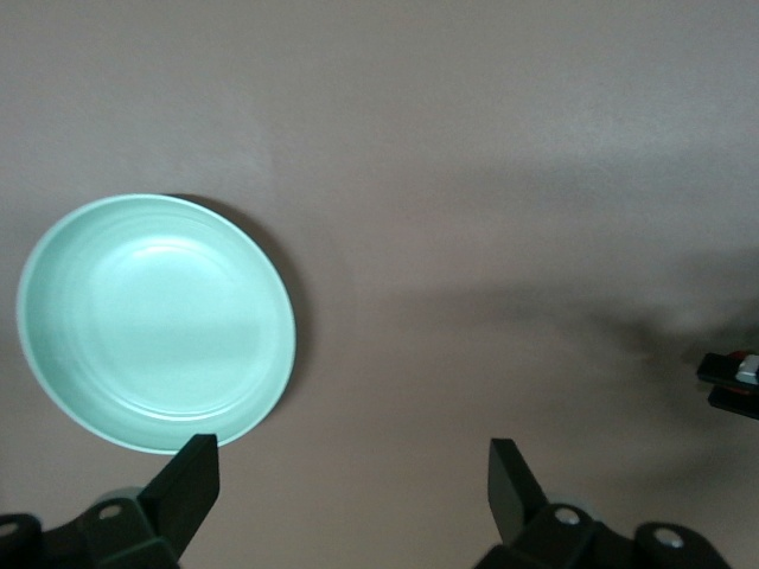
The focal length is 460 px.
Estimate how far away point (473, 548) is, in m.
0.410
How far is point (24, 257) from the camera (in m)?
0.345
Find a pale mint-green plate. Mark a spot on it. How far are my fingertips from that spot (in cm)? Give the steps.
Where the fingertips would meet: at (354, 463), depth ≈ 16.4 cm
Pale mint-green plate: at (157, 323), depth ≈ 35.3 cm
Ahead = object depth - fingertip depth = 35.3 - 16.4 = 18.9 cm
Right of the fingertips ≈ -16.4 cm
Down from the fingertips ≈ -3.6 cm
Total distance = √(ahead² + right² + down²) = √(18.9² + (-16.4)² + (-3.6)²) = 25.3 cm
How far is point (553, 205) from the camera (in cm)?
33.9
